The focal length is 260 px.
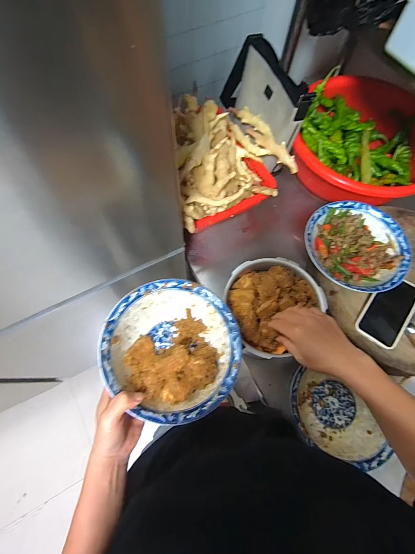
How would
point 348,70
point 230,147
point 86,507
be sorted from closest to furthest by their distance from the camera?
point 86,507
point 230,147
point 348,70

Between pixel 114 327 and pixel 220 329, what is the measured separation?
0.170 m

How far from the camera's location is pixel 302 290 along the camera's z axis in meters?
0.521

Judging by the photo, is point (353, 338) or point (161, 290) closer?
point (161, 290)

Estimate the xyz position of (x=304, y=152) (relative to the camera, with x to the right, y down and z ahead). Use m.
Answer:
(0.237, -0.303, 0.646)

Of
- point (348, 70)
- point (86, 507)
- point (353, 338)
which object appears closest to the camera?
point (86, 507)

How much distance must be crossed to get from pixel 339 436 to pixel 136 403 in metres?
0.425

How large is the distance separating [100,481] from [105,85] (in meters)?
1.069

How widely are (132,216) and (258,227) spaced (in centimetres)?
69.6

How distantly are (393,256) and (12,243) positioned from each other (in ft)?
3.831

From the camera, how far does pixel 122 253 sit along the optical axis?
128.3 cm

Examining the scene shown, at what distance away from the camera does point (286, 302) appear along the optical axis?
51.1cm

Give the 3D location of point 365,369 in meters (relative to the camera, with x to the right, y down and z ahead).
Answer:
(0.218, 0.127, 0.365)

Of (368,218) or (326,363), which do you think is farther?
(368,218)

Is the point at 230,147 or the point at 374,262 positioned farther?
the point at 230,147

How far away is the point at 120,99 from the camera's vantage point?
3.076 ft

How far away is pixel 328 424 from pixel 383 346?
193 mm

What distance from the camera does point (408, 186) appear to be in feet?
2.054

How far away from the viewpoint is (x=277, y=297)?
528 mm

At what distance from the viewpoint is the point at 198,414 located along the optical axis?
37.6cm

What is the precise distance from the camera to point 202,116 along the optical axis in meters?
0.599

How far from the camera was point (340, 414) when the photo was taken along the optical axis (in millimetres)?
550

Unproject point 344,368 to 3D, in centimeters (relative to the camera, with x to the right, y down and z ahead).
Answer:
(19.1, 12.7, 36.8)
